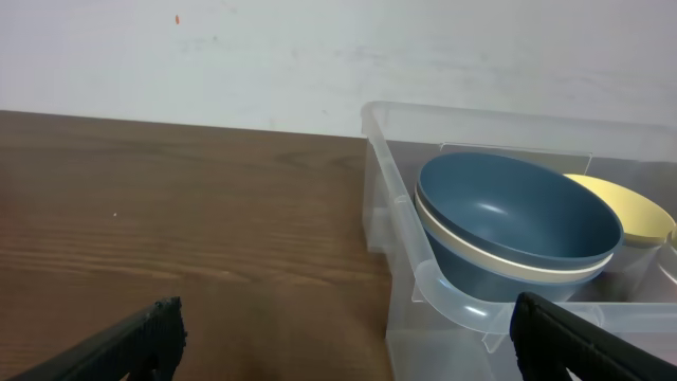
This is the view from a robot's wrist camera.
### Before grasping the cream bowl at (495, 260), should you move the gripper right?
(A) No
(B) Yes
B

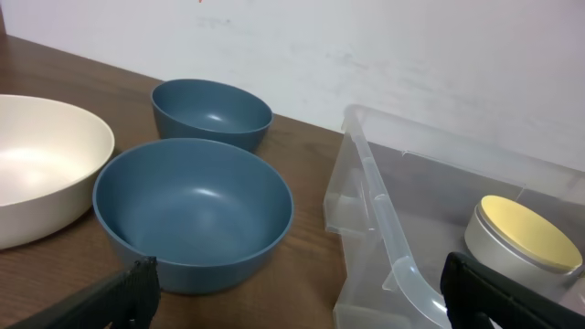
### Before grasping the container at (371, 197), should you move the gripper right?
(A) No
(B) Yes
B

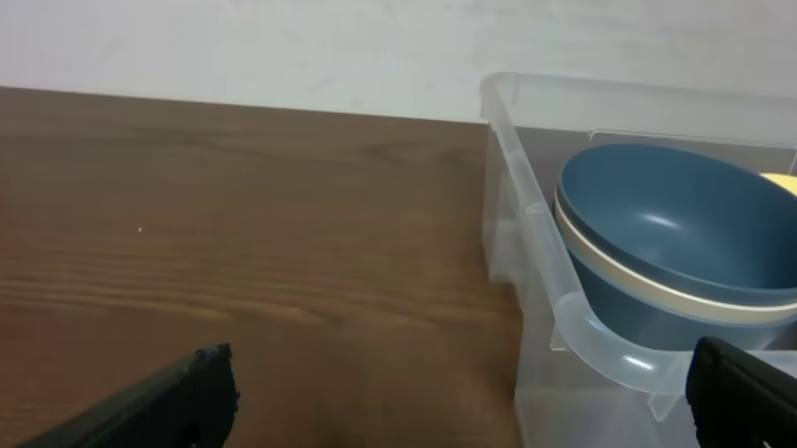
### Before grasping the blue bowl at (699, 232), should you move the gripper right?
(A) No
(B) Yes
B

